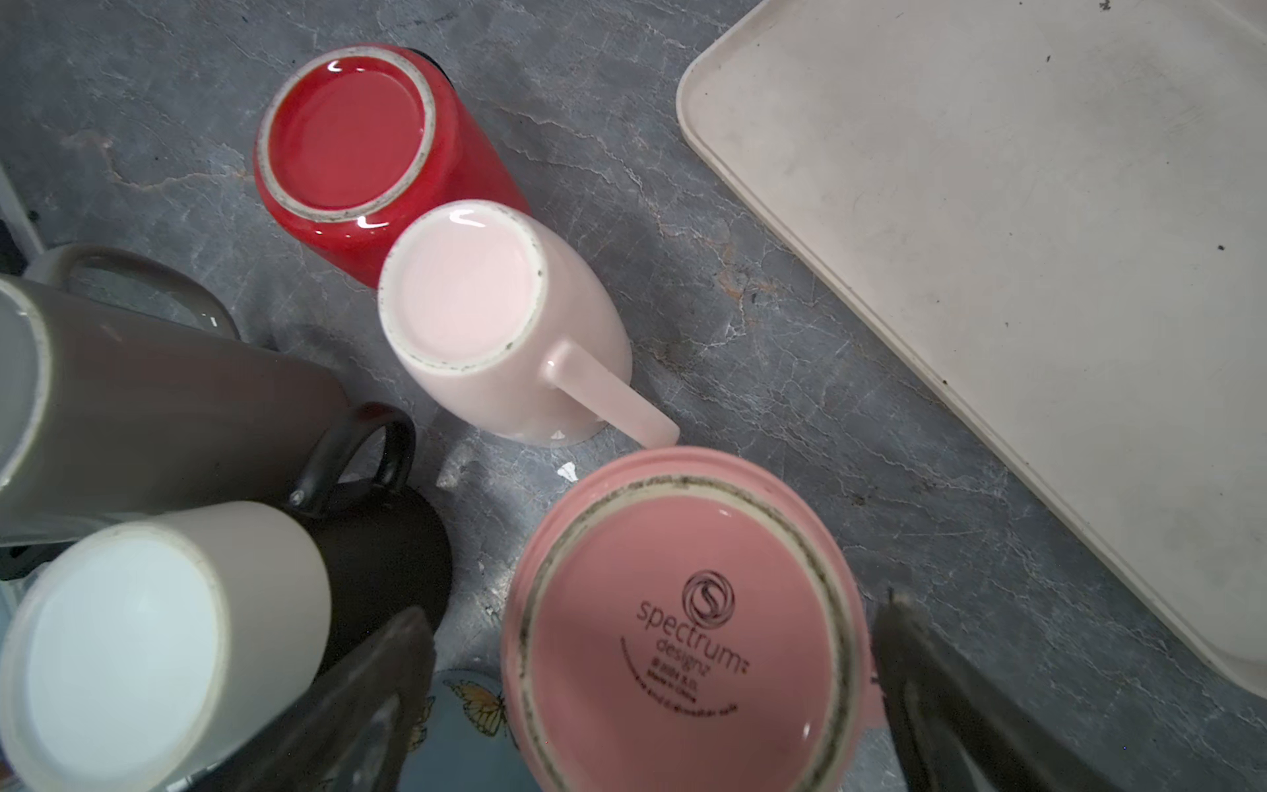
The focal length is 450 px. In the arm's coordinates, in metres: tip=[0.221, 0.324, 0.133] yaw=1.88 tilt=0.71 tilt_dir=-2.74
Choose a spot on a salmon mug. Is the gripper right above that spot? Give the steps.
Salmon mug: pixel (697, 658)
Spot straight below the gripper: (646, 631)
Offset right in the image ≈ 0.010 m
Offset up in the image ≈ -0.005 m
Image right, in the arm's axes = (cos(yaw), sin(yaw)) = (cos(1.88), sin(1.88)) = (-0.304, 0.953)
Image up, in the arm's axes = (-sin(yaw), cos(yaw)) = (-0.953, -0.304)
Move = offset right * image right + offset up * image up = 0.010 * (-0.304, 0.953) + (-0.005) * (-0.953, -0.304) = (0.002, 0.011) m
New position = tip + move = (0.221, 0.324) + (0.002, 0.011) = (0.223, 0.335) m
Length of the move = sqrt(0.002^2 + 0.011^2) = 0.011 m
Lined up (within 0.02 m)? 0.011 < 0.02, so yes
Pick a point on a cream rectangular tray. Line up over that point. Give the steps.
Cream rectangular tray: pixel (1005, 166)
Spot straight below the gripper: (646, 631)
Offset right in the image ≈ 0.180 m
Offset up in the image ≈ 0.184 m
Image right, in the arm's axes = (cos(yaw), sin(yaw)) = (cos(1.88), sin(1.88)) = (-0.304, 0.953)
Image up, in the arm's axes = (-sin(yaw), cos(yaw)) = (-0.953, -0.304)
Move = offset right * image right + offset up * image up = 0.180 * (-0.304, 0.953) + 0.184 * (-0.953, -0.304) = (-0.230, 0.116) m
New position = tip + move = (0.221, 0.324) + (-0.230, 0.116) = (-0.009, 0.440) m
Length of the move = sqrt((-0.230)^2 + 0.116^2) = 0.258 m
Lined up before moving (within 0.02 m)? 0.258 >= 0.02, so no
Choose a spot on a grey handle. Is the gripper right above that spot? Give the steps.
Grey handle: pixel (200, 303)
Spot straight below the gripper: (646, 631)
Offset right in the image ≈ -0.228 m
Offset up in the image ≈ 0.114 m
Image right, in the arm's axes = (cos(yaw), sin(yaw)) = (cos(1.88), sin(1.88)) = (-0.304, 0.953)
Image up, in the arm's axes = (-sin(yaw), cos(yaw)) = (-0.953, -0.304)
Move = offset right * image right + offset up * image up = -0.228 * (-0.304, 0.953) + 0.114 * (-0.953, -0.304) = (-0.039, -0.252) m
New position = tip + move = (0.221, 0.324) + (-0.039, -0.252) = (0.182, 0.072) m
Length of the move = sqrt((-0.039)^2 + (-0.252)^2) = 0.255 m
Lined up (within 0.02 m)? 0.255 >= 0.02, so no
